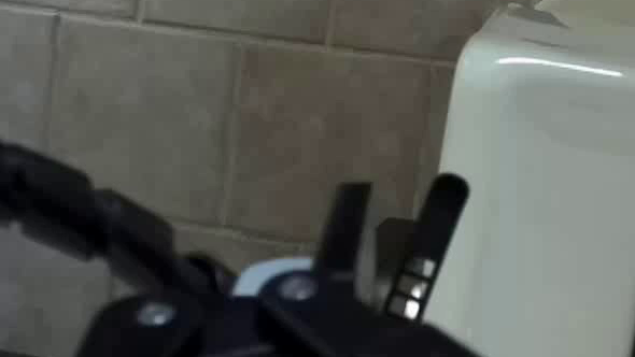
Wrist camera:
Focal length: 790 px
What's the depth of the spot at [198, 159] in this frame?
Approximately 936 mm.
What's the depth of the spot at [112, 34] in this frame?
Approximately 943 mm.
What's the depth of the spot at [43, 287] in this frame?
Approximately 1019 mm.
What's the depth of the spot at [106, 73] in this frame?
Approximately 953 mm.
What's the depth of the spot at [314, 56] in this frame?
Approximately 877 mm.
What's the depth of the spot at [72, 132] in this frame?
Approximately 977 mm.
